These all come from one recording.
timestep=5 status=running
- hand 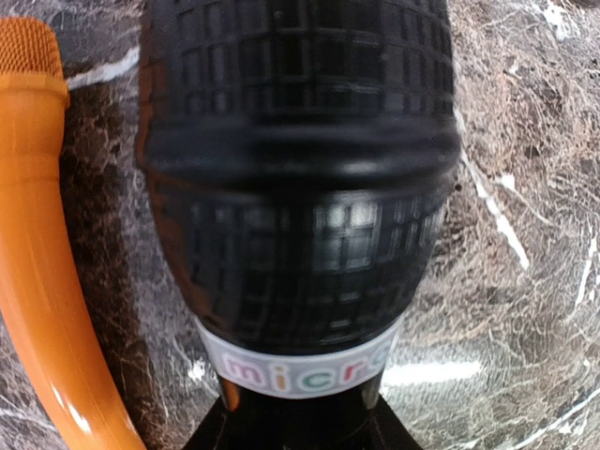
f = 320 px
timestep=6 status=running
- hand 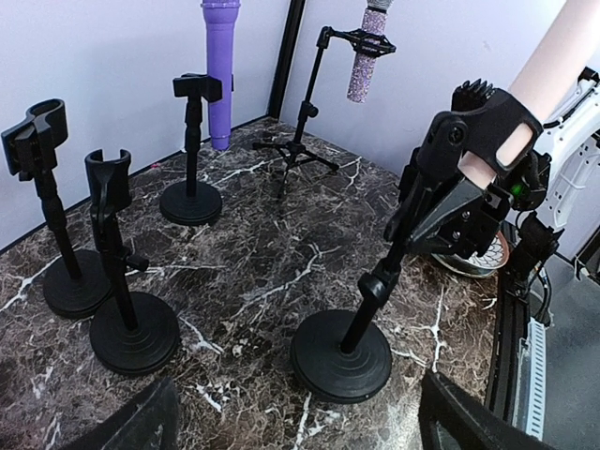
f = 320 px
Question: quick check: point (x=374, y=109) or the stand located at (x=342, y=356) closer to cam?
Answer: stand located at (x=342, y=356)

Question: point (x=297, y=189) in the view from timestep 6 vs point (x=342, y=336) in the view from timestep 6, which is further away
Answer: point (x=297, y=189) in the view from timestep 6

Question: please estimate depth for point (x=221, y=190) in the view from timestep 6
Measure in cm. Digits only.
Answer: 58.5

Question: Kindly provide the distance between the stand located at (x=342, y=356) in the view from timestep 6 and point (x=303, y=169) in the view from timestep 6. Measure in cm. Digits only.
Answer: 46.5

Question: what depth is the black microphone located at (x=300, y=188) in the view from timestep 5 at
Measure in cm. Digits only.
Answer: 4.3

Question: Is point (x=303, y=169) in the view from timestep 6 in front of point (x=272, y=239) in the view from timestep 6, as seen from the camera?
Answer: no

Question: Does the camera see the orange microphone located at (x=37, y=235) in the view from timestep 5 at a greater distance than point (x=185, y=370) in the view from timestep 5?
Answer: no

